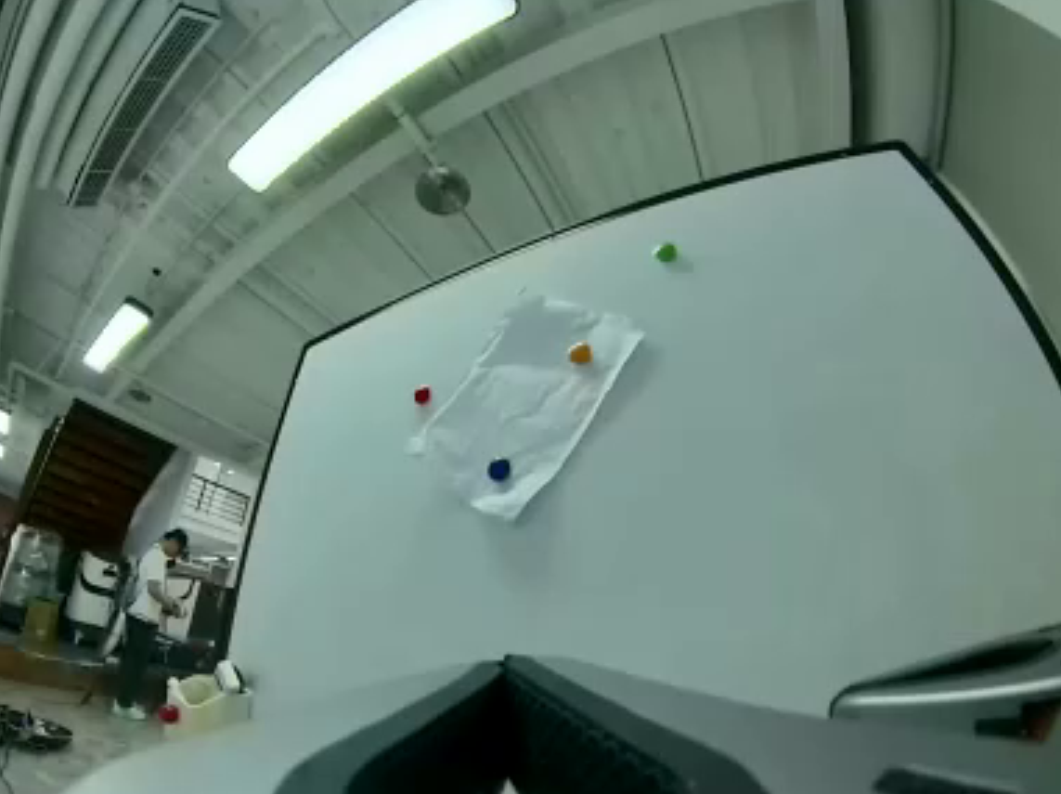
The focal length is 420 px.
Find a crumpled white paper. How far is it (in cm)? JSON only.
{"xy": [530, 399], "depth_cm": 53.0}
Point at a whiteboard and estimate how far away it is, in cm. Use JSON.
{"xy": [808, 488], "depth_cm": 33.2}
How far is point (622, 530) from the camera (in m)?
0.406
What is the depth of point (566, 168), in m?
1.509
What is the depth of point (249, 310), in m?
2.258
